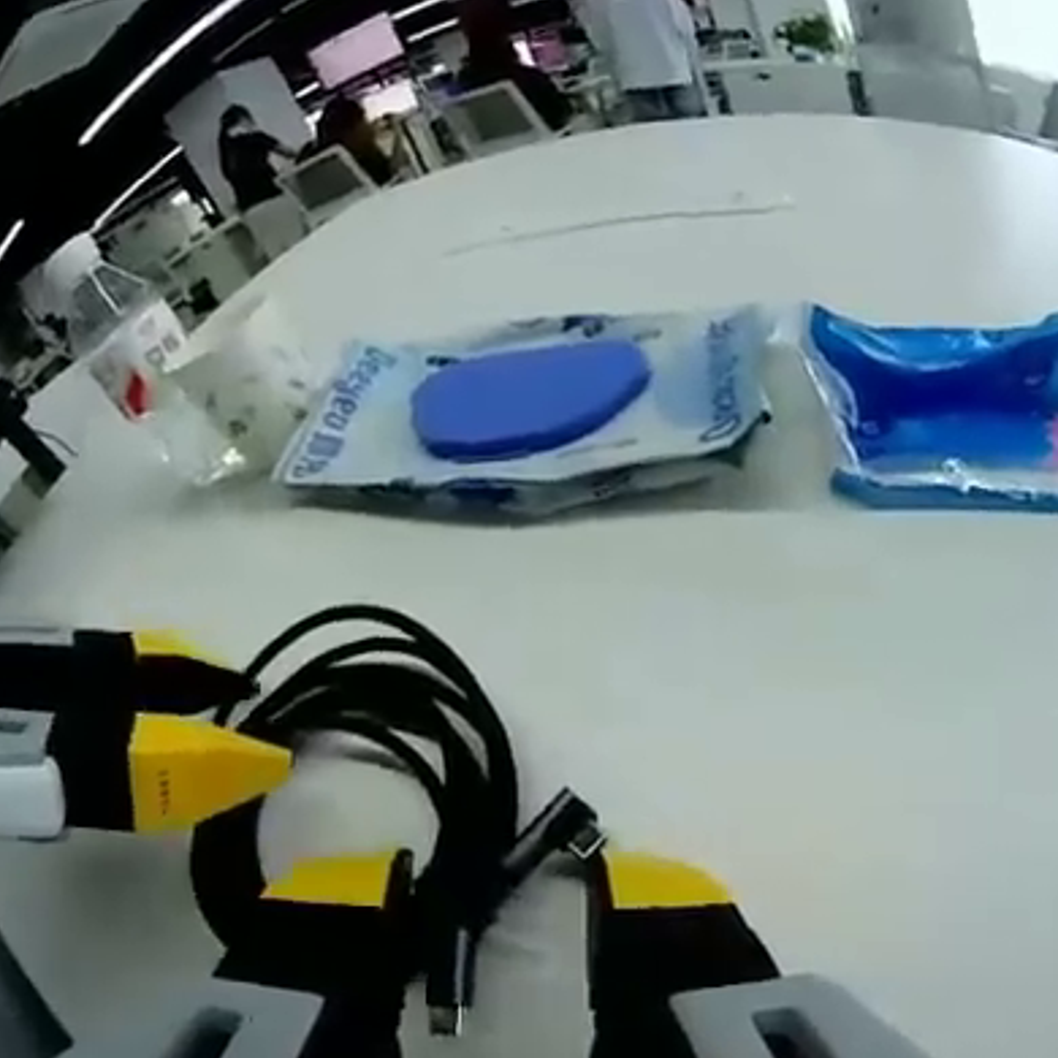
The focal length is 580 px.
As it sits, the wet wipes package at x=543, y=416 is 3 centimetres tall.
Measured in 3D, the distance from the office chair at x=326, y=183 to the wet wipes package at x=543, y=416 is 290 centimetres.
